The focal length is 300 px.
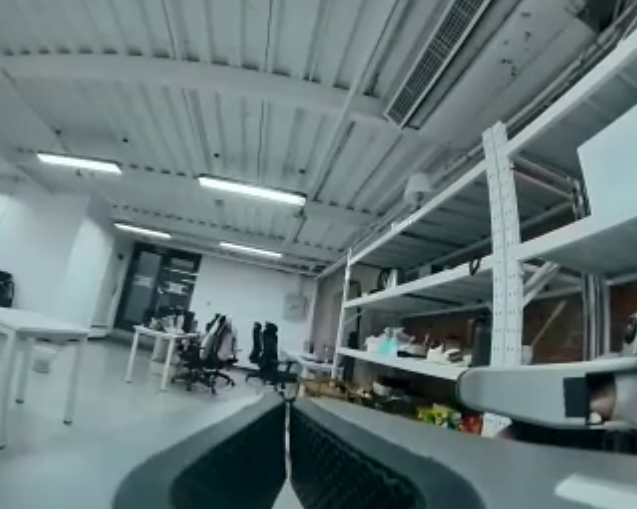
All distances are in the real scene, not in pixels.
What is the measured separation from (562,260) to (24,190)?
6.767 m

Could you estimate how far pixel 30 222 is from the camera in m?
3.781

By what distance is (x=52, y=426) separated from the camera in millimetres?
1515

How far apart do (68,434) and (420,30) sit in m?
3.628

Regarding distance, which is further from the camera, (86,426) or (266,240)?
(266,240)

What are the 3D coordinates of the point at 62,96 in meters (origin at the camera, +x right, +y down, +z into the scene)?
(-2.620, -1.669, 2.257)

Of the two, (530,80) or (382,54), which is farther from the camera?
(382,54)

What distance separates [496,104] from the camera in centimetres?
167.0

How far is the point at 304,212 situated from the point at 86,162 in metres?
2.697

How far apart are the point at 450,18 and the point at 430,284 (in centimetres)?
139.3

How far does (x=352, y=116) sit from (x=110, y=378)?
4097mm

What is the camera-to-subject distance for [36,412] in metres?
1.584

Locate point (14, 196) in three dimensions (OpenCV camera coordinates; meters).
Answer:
(-5.362, -1.039, 3.757)

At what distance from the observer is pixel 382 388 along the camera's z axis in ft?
7.741

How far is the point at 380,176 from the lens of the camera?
3.370m

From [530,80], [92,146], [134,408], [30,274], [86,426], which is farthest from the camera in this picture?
[30,274]

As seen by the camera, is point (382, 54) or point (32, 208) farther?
point (32, 208)

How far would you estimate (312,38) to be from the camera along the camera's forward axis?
69.70 inches

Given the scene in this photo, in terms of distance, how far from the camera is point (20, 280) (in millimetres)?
3604

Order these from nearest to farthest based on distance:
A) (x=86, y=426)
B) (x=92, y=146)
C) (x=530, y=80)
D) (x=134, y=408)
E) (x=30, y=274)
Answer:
(x=530, y=80), (x=86, y=426), (x=134, y=408), (x=92, y=146), (x=30, y=274)

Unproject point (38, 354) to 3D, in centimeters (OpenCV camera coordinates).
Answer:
(-320.2, 119.4, 253.8)

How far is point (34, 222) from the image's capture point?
3.801 m

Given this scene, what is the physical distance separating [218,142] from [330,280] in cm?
319.9
